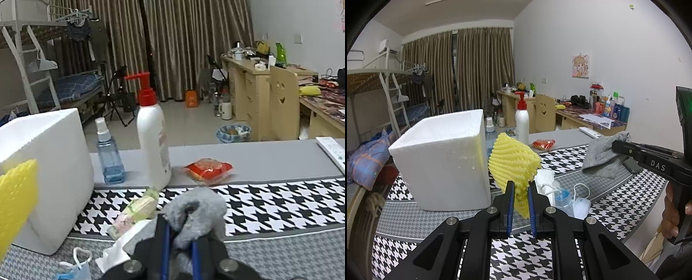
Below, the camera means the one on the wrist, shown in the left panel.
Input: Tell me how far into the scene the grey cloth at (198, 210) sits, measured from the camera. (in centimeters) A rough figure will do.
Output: Roughly 11 centimeters.
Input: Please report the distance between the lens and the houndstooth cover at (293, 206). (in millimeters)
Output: Approximately 321 millimeters.
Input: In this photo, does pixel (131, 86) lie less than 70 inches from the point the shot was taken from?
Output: no
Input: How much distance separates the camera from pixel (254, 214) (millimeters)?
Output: I'd estimate 319 millimeters.
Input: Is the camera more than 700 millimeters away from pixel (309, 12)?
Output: yes
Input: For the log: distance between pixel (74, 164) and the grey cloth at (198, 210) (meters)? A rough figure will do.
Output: roughly 0.30 meters
